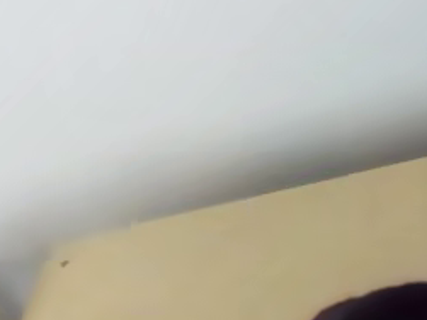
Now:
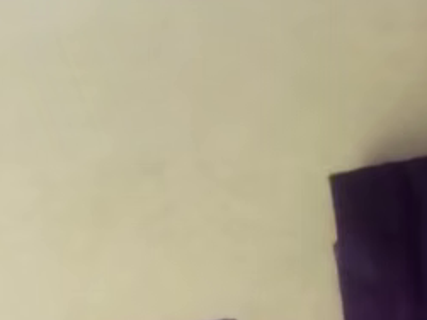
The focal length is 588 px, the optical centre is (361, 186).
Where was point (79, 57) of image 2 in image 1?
out of view
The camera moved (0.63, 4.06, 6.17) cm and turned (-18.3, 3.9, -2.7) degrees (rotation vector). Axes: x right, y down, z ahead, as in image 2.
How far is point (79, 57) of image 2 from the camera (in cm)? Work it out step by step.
Match in image 1: out of view, so can't triangulate
Estimated depth ≈ 26.3 cm
